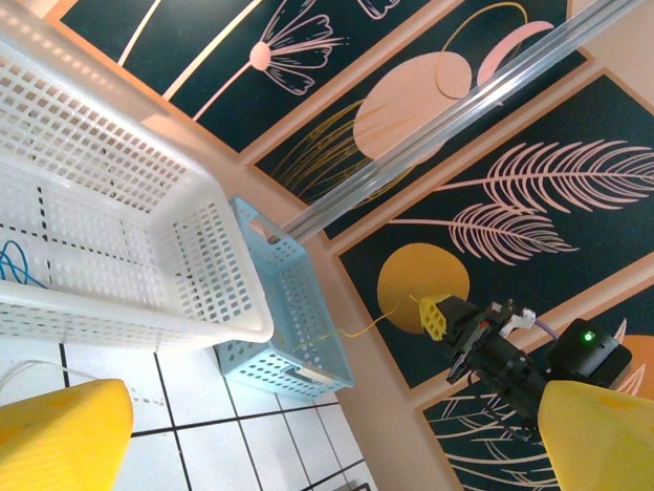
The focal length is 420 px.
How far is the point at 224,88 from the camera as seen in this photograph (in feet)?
1.93

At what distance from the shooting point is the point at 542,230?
735 millimetres

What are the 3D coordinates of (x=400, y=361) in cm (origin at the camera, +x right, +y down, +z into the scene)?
(14.0, 22.0, 78.2)

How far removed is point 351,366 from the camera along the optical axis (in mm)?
818

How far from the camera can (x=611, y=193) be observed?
0.70 metres

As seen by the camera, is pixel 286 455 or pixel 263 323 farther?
pixel 286 455

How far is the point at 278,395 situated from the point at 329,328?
0.473ft

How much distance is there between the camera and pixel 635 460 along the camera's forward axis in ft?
0.22

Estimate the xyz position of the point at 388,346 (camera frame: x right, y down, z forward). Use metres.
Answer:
(0.118, 0.196, 0.799)

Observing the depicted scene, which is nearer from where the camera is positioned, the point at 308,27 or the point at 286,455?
the point at 286,455

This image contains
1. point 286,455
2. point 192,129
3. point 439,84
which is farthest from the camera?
point 439,84

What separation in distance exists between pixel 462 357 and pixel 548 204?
1.325 ft

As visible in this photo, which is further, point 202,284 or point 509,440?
point 509,440

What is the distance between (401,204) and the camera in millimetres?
868

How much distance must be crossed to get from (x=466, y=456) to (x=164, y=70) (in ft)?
2.45

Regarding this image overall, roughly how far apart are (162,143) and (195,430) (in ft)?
1.06

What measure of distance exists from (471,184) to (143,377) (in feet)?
2.19

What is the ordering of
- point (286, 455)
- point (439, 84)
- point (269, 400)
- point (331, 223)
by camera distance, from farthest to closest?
point (331, 223) > point (439, 84) > point (269, 400) > point (286, 455)

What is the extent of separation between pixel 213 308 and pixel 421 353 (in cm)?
44.0

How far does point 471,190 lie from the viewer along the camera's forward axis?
0.81 metres

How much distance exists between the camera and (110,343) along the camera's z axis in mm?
368

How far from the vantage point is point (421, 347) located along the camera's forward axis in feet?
2.53

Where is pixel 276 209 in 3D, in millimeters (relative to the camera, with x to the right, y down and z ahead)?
(-107, -76, 873)
